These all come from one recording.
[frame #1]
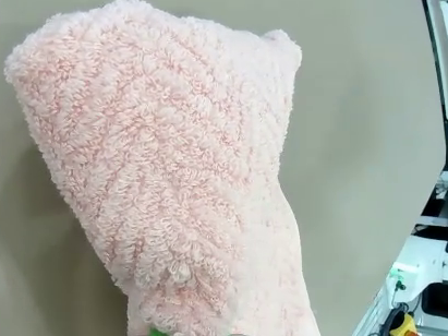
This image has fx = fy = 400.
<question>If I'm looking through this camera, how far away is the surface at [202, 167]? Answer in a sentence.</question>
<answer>Relative to the camera, the surface at [202, 167] sits at a depth of 12.3 centimeters.</answer>
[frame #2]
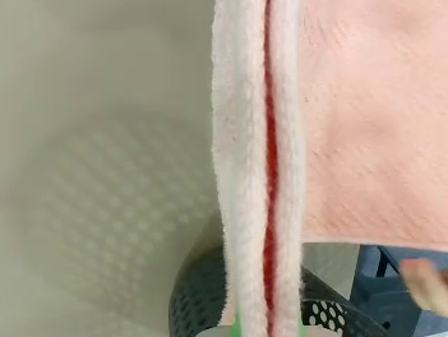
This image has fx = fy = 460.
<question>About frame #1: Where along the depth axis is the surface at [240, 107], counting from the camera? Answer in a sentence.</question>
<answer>The depth of the surface at [240, 107] is 13.2 centimeters.</answer>
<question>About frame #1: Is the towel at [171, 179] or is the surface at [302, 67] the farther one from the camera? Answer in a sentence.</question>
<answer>Of the towel at [171, 179] and the surface at [302, 67], the one with the larger depth is the surface at [302, 67].</answer>
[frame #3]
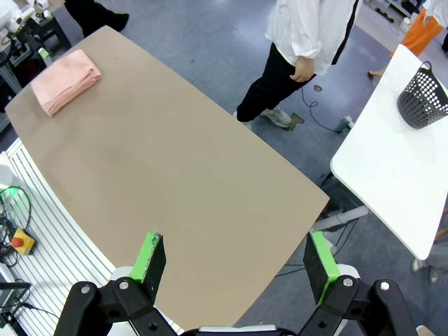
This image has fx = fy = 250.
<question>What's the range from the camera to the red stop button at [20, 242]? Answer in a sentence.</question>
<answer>The camera is separated from the red stop button at [20, 242] by 66.5 centimeters.</answer>
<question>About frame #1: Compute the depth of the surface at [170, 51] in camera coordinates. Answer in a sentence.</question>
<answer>The surface at [170, 51] appears at a camera distance of 12.1 centimeters.</answer>
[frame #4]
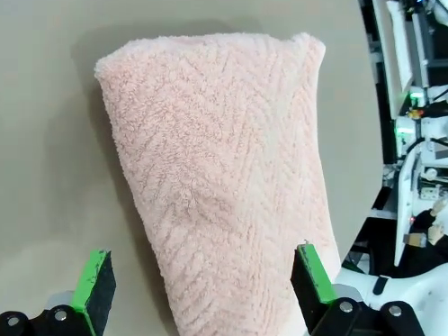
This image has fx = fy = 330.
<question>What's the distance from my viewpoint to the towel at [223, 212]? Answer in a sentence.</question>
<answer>The image puts the towel at [223, 212] at a depth of 18.0 centimeters.</answer>
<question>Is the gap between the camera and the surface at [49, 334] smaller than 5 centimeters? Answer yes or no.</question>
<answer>No.</answer>
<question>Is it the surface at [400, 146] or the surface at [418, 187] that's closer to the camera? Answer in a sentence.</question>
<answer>Of the two, the surface at [400, 146] and the surface at [418, 187], the one nearest the camera is the surface at [400, 146].</answer>
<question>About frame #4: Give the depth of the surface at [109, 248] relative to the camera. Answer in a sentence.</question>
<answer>The surface at [109, 248] lies at roughly 18.7 centimeters from the camera.</answer>
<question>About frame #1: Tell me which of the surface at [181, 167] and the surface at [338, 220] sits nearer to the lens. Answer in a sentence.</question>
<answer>Of the two, the surface at [181, 167] and the surface at [338, 220], the one nearest the camera is the surface at [181, 167].</answer>
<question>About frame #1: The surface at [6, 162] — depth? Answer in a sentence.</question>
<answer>As far as I can tell, the surface at [6, 162] is 17.3 centimeters from the camera.</answer>
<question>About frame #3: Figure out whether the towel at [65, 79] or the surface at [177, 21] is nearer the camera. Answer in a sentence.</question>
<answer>Looking at the surface at [177, 21] and the towel at [65, 79], what sits nearer the lens is the towel at [65, 79].</answer>
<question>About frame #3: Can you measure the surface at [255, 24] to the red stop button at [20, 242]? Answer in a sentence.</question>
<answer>The vector from the surface at [255, 24] to the red stop button at [20, 242] has a length of 261.4 centimeters.</answer>
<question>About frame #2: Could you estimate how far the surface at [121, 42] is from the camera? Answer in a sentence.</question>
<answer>In camera coordinates, the surface at [121, 42] has a depth of 49.5 centimeters.</answer>
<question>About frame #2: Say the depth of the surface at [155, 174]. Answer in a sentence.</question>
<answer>In camera coordinates, the surface at [155, 174] has a depth of 54.8 centimeters.</answer>
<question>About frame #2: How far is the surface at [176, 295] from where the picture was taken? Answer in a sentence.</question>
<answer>The estimated depth of the surface at [176, 295] from the camera is 57.9 centimeters.</answer>
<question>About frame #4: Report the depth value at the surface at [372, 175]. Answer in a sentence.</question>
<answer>The surface at [372, 175] lies at roughly 66.8 centimeters from the camera.</answer>
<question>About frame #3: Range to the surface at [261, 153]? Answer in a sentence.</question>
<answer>From where the picture was taken, the surface at [261, 153] is about 81.0 centimeters away.</answer>
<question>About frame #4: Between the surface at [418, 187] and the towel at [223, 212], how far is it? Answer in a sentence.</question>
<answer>A string stretched from the towel at [223, 212] to the surface at [418, 187] would measure 262.6 centimeters.</answer>
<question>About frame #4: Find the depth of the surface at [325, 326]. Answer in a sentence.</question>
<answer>The distance from the camera to the surface at [325, 326] comes out to 8.6 centimeters.</answer>
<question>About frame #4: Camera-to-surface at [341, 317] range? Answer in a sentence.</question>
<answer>The estimated depth of the surface at [341, 317] from the camera is 8.9 centimeters.</answer>
